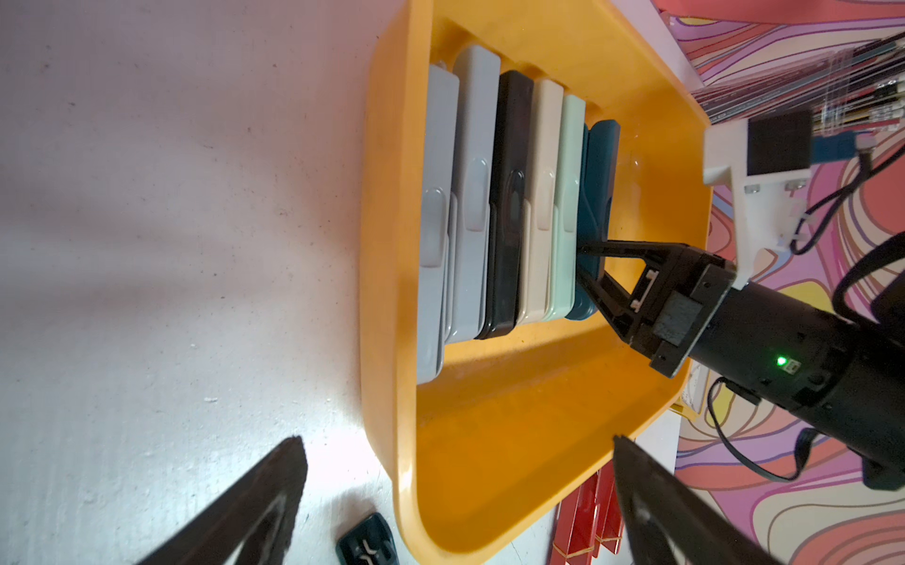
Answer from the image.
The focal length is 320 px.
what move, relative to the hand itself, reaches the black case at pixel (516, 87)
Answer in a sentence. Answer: Travel 1.4 in to the right, 3.8 in up and 5.4 in forward.
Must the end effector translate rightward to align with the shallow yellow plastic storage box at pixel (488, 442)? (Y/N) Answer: Y.
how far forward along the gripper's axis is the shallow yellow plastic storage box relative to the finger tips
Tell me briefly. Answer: 3.0 in in the pointing direction.
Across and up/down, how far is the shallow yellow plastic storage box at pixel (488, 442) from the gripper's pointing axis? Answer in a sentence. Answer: In the gripper's own frame, pointing the fingers straight at the shallow yellow plastic storage box at pixel (488, 442) calls for a shift of 0.9 in to the right and 3.8 in down.
